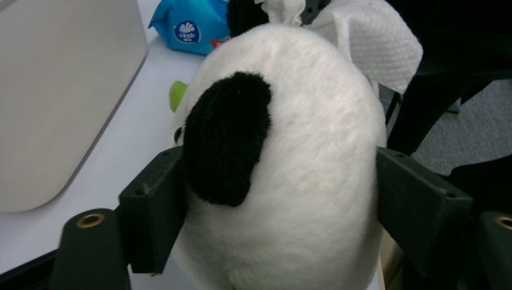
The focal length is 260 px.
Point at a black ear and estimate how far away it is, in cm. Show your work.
Location: (228, 119)
Endpoints: (203, 199), (244, 72)
Apparent size = √((244 - 203)² + (199 - 72)²) = 133 px
True size ≈ 4.1 cm
Depth = focal length · true size / apparent size = 260 · 4.1 / 133 = 8.0 cm
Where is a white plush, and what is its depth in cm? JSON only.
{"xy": [294, 241], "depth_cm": 7.9}
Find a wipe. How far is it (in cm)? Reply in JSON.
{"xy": [188, 22], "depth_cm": 31.5}
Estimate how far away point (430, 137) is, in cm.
114.6
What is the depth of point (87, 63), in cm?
22.5
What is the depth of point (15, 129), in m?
0.173
